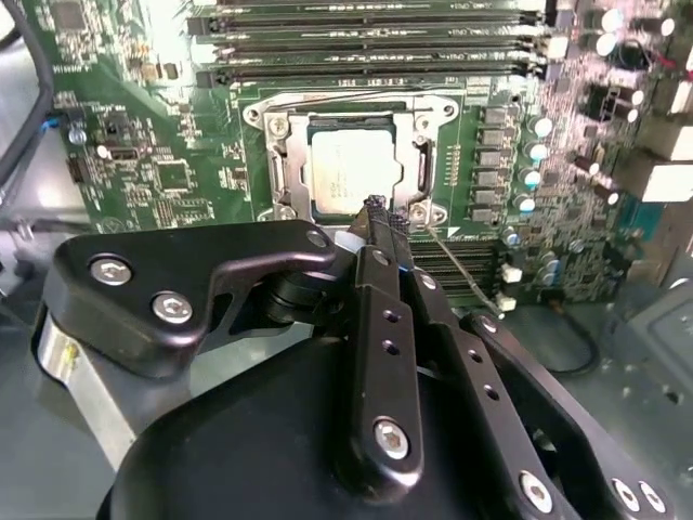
Q: How much is the distance from point x=593, y=485 to point x=567, y=440 in centimeters?
A: Approximately 1.2 cm.
Q: How much is the distance from point x=207, y=131 to point x=272, y=74 in centimeters?
A: Approximately 4.3 cm.
Q: How much is the distance from point x=131, y=100 to point x=576, y=260 in centimeters?
A: Approximately 25.4 cm.
Q: How far back from the lens is point x=593, y=485 in centimeters?
A: 7.8 cm.
Q: Say the depth of point x=528, y=144. Use centimeters.
A: Approximately 21.2 cm.
Q: Find the distance between point x=576, y=260 and the camera. Use centimeters.
A: It's 25.1 cm away.
Q: Would you say point x=131, y=100 or point x=567, y=440 is farther from the camera?
A: That would be point x=131, y=100.
